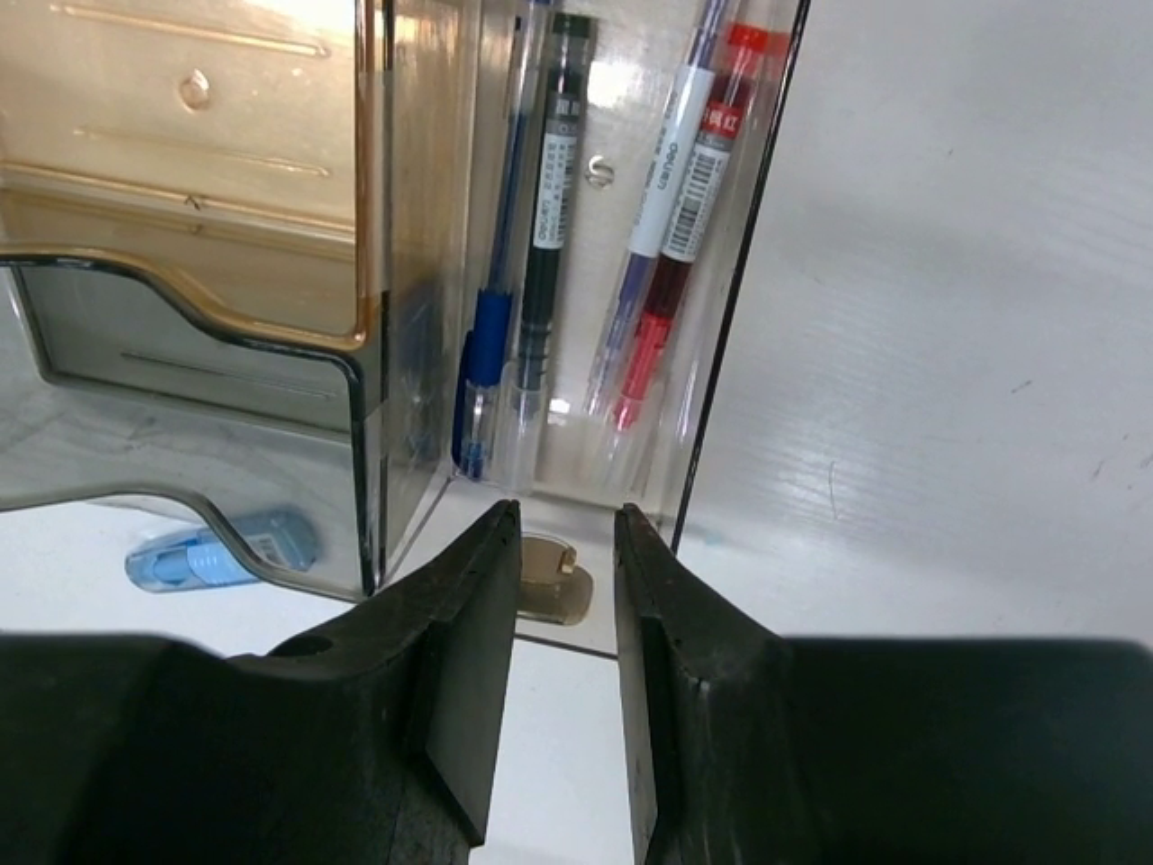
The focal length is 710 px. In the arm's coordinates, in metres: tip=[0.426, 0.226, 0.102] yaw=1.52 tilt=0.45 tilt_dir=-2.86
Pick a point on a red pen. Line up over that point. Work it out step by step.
Red pen: pixel (660, 310)
Going straight down, the gripper lands at: (615, 382)
Error right in the picture ~ 0.013 m
Error up in the picture ~ 0.025 m
Picture right, in the arm's axes = (cos(yaw), sin(yaw)) = (cos(1.52), sin(1.52)) = (0.051, 0.999)
Picture up, in the arm's axes = (-sin(yaw), cos(yaw)) = (-0.999, 0.051)
Move = error right * picture right + error up * picture up = 0.013 * (0.051, 0.999) + 0.025 * (-0.999, 0.051) = (-0.024, 0.014) m
New position = tip + move = (0.426, 0.226) + (-0.024, 0.014) = (0.402, 0.240) m
Distance to move = sqrt((-0.024)**2 + 0.014**2) = 0.028 m
Already lined up (within 0.02 m)? 0.028 >= 0.02, so no
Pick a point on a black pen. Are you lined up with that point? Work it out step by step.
Black pen: pixel (550, 199)
Going straight down, the gripper lands at: (615, 382)
Error right in the picture ~ -0.018 m
Error up in the picture ~ 0.055 m
Picture right, in the arm's axes = (cos(yaw), sin(yaw)) = (cos(1.52), sin(1.52)) = (0.051, 0.999)
Picture up, in the arm's axes = (-sin(yaw), cos(yaw)) = (-0.999, 0.051)
Move = error right * picture right + error up * picture up = -0.018 * (0.051, 0.999) + 0.055 * (-0.999, 0.051) = (-0.056, -0.015) m
New position = tip + move = (0.426, 0.226) + (-0.056, -0.015) = (0.370, 0.211) m
Distance to move = sqrt((-0.056)**2 + (-0.015)**2) = 0.058 m
Lined up (within 0.02 m)? 0.058 >= 0.02, so no
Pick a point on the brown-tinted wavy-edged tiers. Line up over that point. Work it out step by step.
Brown-tinted wavy-edged tiers: pixel (199, 163)
Going straight down, the gripper lands at: (615, 382)
Error right in the picture ~ -0.127 m
Error up in the picture ~ 0.063 m
Picture right, in the arm's axes = (cos(yaw), sin(yaw)) = (cos(1.52), sin(1.52)) = (0.051, 0.999)
Picture up, in the arm's axes = (-sin(yaw), cos(yaw)) = (-0.999, 0.051)
Move = error right * picture right + error up * picture up = -0.127 * (0.051, 0.999) + 0.063 * (-0.999, 0.051) = (-0.069, -0.124) m
New position = tip + move = (0.426, 0.226) + (-0.069, -0.124) = (0.357, 0.102) m
Distance to move = sqrt((-0.069)**2 + (-0.124)**2) = 0.142 m
Already lined up (within 0.02 m)? 0.142 >= 0.02, so no
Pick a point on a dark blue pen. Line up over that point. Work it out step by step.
Dark blue pen: pixel (490, 307)
Going straight down, the gripper lands at: (615, 382)
Error right in the picture ~ -0.037 m
Error up in the picture ~ 0.024 m
Picture right, in the arm's axes = (cos(yaw), sin(yaw)) = (cos(1.52), sin(1.52)) = (0.051, 0.999)
Picture up, in the arm's axes = (-sin(yaw), cos(yaw)) = (-0.999, 0.051)
Move = error right * picture right + error up * picture up = -0.037 * (0.051, 0.999) + 0.024 * (-0.999, 0.051) = (-0.026, -0.036) m
New position = tip + move = (0.426, 0.226) + (-0.026, -0.036) = (0.400, 0.190) m
Distance to move = sqrt((-0.026)**2 + (-0.036)**2) = 0.044 m
Already lined up (within 0.02 m)? 0.044 >= 0.02, so no
